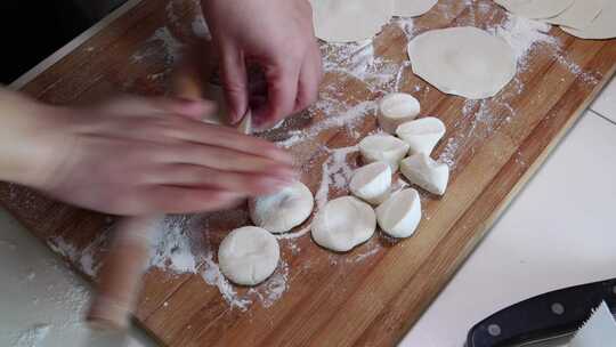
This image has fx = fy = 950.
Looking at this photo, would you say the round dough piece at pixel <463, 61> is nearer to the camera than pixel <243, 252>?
no
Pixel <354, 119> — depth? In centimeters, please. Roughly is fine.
about 74 cm
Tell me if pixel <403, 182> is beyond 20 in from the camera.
yes
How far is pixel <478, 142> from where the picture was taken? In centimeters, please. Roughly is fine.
about 72 cm
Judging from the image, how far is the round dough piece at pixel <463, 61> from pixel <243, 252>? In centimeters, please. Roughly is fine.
about 25 cm
